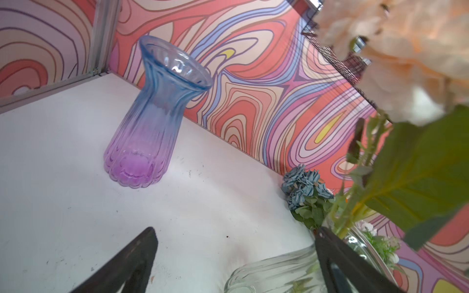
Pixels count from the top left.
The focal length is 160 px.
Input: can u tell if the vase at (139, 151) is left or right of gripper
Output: Left
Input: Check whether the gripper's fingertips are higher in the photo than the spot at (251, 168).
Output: No
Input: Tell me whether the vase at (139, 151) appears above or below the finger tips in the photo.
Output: Above
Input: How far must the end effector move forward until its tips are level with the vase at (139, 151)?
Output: About 6.2 in
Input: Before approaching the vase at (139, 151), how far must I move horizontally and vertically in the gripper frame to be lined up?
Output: Left: 5.8 in / down: 1.3 in
